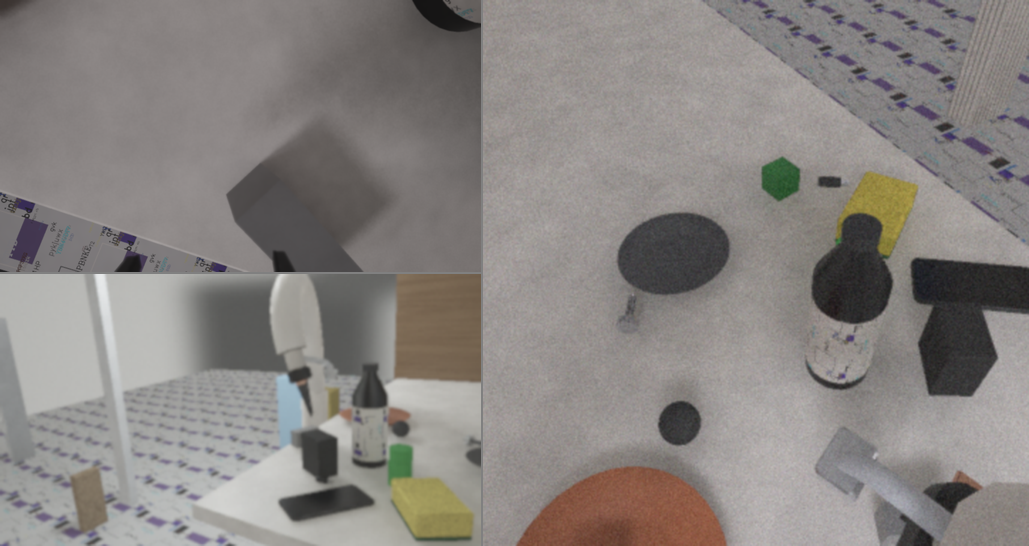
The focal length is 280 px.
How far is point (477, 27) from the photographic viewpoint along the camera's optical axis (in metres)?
0.146

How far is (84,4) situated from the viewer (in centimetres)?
12.6

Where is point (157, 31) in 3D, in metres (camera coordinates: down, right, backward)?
(-0.049, -0.039, -0.131)

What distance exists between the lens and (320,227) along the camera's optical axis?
11.2 centimetres

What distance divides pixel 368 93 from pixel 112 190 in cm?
13.9

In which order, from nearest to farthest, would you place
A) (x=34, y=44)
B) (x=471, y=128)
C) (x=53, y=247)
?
(x=34, y=44) → (x=471, y=128) → (x=53, y=247)

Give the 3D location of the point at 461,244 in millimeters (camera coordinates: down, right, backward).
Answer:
(64, 131, -166)

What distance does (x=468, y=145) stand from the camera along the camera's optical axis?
0.161 metres

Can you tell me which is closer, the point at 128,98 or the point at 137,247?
the point at 128,98

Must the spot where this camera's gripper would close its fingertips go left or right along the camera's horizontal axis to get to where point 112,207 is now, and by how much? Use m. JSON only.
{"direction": "left", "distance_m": 0.052}

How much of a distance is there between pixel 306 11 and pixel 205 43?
53 millimetres

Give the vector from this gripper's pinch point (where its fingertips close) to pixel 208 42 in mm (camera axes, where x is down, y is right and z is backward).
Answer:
(-82, -5, -50)

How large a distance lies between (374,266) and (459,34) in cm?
13.7

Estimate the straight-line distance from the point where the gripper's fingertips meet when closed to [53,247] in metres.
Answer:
0.952

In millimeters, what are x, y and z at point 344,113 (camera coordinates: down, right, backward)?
(-12, 55, -148)

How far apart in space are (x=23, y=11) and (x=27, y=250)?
0.940 metres

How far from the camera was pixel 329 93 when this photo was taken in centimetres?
14.6

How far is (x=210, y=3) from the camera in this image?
134 millimetres

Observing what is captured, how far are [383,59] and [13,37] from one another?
17.7cm

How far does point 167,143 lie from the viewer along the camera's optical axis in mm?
136

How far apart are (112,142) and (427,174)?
0.555ft

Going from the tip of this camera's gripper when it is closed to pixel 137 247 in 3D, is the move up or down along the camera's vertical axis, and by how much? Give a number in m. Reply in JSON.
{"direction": "down", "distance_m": 0.302}

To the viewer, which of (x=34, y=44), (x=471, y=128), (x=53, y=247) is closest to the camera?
(x=34, y=44)

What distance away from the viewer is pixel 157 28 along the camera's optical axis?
13.1 cm

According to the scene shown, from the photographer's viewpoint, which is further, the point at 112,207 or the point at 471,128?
the point at 471,128

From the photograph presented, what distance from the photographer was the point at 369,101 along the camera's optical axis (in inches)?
5.90
